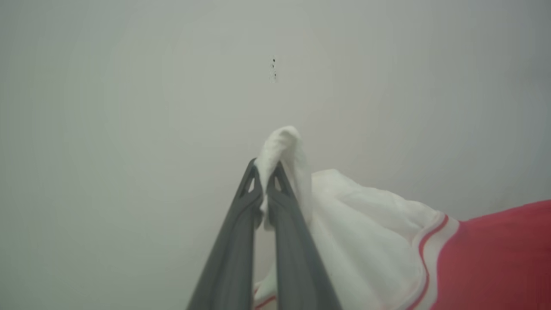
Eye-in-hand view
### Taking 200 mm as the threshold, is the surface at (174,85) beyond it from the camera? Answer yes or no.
Yes

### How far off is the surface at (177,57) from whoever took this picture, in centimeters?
42 cm

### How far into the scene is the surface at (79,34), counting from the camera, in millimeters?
353 mm

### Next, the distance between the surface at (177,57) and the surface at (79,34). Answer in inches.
6 in

